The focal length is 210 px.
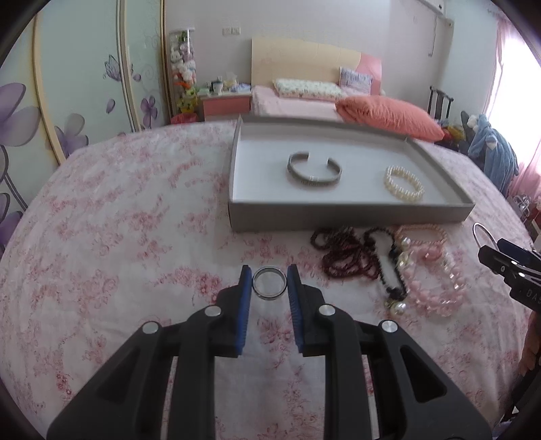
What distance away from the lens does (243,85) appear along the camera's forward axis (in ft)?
5.60

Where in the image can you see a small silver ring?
(270, 297)

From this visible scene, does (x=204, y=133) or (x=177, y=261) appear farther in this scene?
(x=204, y=133)

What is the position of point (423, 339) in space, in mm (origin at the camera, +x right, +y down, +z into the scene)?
(122, 94, 110)

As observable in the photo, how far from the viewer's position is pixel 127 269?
14.2 cm

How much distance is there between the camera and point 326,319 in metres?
0.07

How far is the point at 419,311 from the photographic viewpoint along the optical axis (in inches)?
5.04

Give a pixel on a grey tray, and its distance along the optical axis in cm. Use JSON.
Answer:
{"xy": [348, 216], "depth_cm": 17.1}

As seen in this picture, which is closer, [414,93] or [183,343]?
[183,343]

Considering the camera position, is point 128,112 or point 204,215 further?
point 128,112

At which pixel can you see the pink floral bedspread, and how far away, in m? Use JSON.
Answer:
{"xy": [118, 237], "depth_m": 0.164}

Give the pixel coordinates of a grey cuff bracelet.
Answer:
(312, 180)

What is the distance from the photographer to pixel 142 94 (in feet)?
3.79

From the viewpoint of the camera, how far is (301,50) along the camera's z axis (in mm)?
1533

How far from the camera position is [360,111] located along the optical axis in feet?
3.50

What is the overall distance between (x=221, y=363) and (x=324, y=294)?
8.6cm

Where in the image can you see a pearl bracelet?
[404, 189]

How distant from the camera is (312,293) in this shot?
0.09 metres

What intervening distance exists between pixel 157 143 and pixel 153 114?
5.286 feet

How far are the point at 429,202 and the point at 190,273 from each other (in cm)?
30.1

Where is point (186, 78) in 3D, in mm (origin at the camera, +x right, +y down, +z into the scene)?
(-774, -1323, 1482)

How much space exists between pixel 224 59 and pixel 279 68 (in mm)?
561
